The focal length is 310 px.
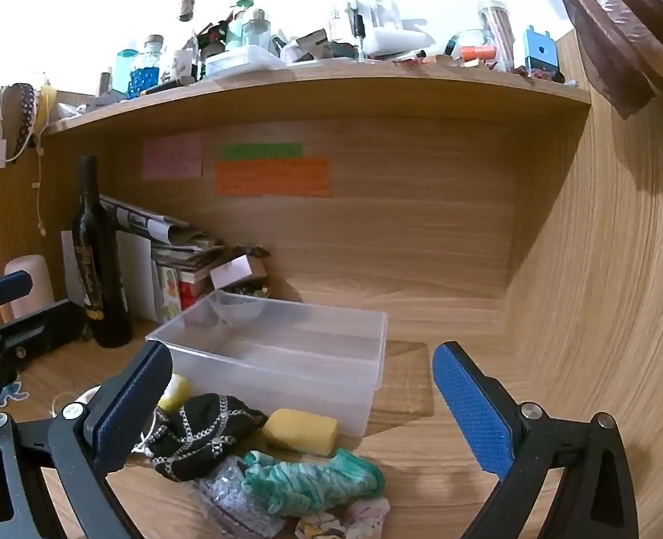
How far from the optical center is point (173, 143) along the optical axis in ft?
1.635

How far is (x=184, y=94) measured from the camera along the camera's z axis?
0.870 ft

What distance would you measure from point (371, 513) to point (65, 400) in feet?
1.203

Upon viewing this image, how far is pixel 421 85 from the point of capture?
256 mm

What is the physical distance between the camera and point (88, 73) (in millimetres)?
423

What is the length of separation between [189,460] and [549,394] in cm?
39.3

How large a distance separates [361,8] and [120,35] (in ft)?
1.779

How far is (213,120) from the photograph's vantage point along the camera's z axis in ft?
1.376

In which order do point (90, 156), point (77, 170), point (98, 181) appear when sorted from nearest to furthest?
point (90, 156)
point (77, 170)
point (98, 181)

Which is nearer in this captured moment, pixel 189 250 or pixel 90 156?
pixel 90 156

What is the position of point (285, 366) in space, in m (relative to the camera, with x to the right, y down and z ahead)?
(-0.060, 0.130, 0.399)

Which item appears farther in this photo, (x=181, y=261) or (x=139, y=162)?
(x=139, y=162)

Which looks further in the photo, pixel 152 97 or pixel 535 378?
pixel 535 378

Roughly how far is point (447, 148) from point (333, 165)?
0.188 metres

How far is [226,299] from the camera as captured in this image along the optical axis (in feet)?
1.458

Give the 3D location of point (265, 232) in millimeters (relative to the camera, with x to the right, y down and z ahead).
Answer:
(-115, -64, 529)

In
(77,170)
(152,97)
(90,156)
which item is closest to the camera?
(152,97)

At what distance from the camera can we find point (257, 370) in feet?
0.913

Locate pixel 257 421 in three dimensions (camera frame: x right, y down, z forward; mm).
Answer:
(-68, 146, 266)

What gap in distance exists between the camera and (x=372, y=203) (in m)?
0.488

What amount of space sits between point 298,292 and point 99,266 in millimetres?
338

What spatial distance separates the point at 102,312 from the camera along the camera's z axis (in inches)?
14.37

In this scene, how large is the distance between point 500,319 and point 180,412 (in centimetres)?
50.6
